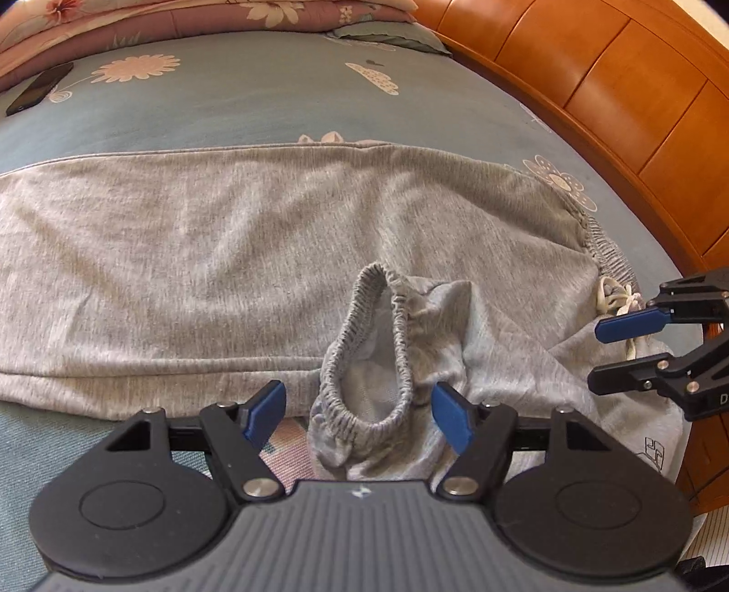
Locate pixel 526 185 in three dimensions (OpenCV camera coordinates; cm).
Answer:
(17.4, -12.7, 30.6)

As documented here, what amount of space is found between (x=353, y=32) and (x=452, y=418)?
89.8 cm

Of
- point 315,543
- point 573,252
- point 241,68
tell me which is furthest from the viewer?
point 241,68

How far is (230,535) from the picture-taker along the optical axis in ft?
0.145

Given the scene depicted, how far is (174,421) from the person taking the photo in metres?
0.090

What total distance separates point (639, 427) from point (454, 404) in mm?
276

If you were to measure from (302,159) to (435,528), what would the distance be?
0.293m

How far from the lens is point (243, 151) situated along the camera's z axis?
264 millimetres

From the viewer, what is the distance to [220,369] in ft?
0.502

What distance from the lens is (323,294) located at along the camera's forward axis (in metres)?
0.211

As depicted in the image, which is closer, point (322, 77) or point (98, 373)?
point (98, 373)

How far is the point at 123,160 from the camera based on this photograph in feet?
0.728

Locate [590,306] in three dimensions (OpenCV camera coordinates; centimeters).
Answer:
(22.1, 0.0, 27.0)

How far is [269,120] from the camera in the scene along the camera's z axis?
31.0 centimetres

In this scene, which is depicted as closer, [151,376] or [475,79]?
[151,376]

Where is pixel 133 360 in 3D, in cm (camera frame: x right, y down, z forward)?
(-11.4, 2.7, 14.1)

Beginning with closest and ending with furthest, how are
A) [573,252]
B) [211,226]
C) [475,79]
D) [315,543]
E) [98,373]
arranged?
[315,543]
[98,373]
[211,226]
[573,252]
[475,79]

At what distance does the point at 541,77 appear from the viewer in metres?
0.641

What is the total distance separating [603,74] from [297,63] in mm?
722

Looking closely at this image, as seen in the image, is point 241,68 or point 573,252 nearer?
point 573,252

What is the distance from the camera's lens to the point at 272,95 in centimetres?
34.5

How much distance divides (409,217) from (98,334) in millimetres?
243

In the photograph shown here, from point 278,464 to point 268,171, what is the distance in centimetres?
22.4
